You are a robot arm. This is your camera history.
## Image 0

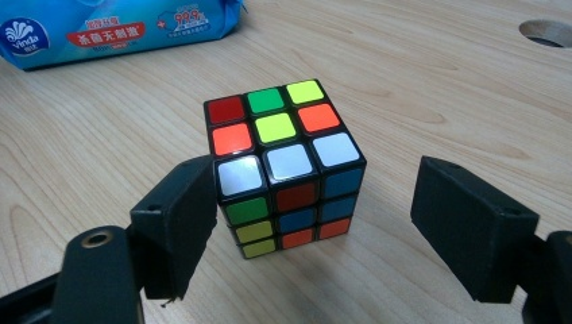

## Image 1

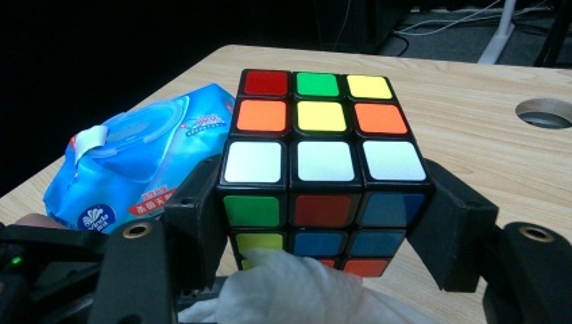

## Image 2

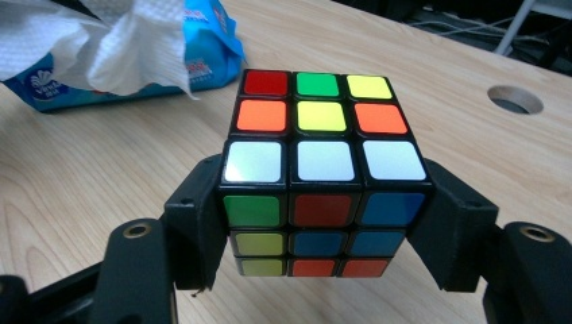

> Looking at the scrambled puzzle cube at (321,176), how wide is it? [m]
0.050
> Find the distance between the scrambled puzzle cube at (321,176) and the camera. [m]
0.067
